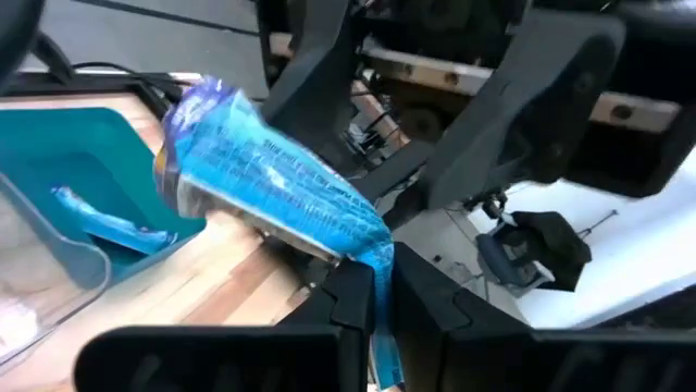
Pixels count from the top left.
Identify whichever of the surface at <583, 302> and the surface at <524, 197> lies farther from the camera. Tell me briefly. The surface at <524, 197> is deeper.
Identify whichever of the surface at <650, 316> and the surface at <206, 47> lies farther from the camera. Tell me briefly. The surface at <206, 47> is deeper.
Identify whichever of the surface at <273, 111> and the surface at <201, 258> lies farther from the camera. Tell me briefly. The surface at <201, 258> is deeper.
